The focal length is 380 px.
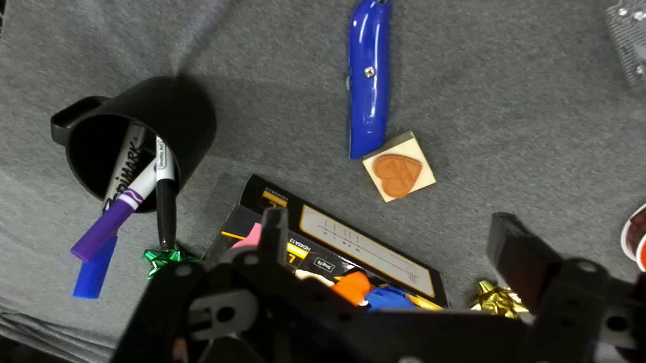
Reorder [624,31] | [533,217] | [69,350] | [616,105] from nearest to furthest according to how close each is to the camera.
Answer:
[624,31] < [616,105] < [533,217] < [69,350]

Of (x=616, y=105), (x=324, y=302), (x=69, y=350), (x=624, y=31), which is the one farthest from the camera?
(x=69, y=350)

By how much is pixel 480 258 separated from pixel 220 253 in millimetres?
283

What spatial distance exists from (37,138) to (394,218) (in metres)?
0.381

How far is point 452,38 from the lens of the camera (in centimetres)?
31.3

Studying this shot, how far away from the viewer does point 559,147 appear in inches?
13.93

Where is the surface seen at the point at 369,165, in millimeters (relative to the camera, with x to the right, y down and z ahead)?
(44, -15, 359)

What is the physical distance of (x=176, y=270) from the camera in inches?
4.13

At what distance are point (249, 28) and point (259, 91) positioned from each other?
0.054m

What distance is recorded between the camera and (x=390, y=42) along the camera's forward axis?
31.7cm

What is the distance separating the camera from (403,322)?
0.281 feet

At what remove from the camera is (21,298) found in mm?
523

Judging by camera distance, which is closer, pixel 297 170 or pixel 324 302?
pixel 324 302

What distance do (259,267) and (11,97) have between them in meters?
0.398

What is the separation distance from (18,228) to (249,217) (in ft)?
1.050

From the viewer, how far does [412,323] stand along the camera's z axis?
8.8 cm

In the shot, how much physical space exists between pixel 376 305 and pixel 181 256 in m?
0.229

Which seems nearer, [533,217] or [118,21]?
[118,21]

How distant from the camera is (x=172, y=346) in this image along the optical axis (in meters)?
0.080

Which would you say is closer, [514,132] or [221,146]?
[514,132]

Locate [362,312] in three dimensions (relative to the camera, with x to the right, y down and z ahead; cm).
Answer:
(0.9, 3.0, 8.7)

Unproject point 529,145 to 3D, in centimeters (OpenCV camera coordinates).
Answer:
(19.2, -3.3, 35.5)

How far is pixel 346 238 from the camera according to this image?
395mm
